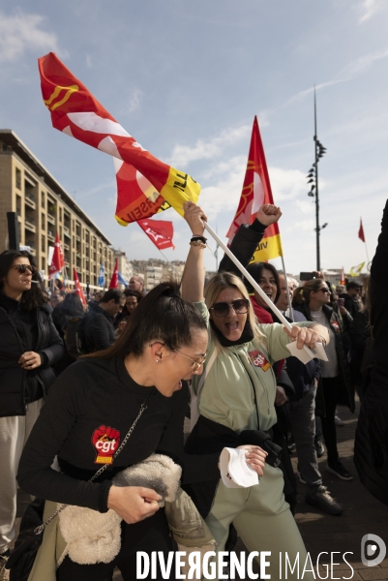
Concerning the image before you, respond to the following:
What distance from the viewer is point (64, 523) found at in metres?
1.69

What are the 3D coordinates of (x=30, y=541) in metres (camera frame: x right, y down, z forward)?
(-0.65, 0.99, 1.72)

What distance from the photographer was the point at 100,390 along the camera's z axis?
1767 millimetres

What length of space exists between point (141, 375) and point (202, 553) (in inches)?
33.4

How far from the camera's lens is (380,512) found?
388 centimetres

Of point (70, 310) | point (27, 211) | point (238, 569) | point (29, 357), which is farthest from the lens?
point (27, 211)

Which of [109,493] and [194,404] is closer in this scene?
[109,493]

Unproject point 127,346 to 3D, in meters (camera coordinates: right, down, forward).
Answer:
(-0.28, 0.24, 1.86)

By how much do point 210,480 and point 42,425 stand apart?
35.6 inches

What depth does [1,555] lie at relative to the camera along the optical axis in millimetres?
3062

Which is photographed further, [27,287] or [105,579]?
[27,287]

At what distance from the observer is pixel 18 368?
135 inches

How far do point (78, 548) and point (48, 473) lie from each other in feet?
1.01

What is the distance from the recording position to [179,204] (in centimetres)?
302

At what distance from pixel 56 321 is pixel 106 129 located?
12.7 feet

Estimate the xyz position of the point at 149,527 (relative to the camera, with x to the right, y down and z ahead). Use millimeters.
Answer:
(-194, 1032, 1903)

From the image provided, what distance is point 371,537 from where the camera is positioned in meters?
3.42

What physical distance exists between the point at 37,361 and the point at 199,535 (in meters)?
2.07

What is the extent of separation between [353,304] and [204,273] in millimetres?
6838

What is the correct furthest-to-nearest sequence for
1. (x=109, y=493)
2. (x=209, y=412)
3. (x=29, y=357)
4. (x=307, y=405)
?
1. (x=307, y=405)
2. (x=29, y=357)
3. (x=209, y=412)
4. (x=109, y=493)

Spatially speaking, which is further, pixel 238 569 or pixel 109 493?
pixel 238 569

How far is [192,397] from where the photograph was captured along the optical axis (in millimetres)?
2697

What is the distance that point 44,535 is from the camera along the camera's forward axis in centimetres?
174
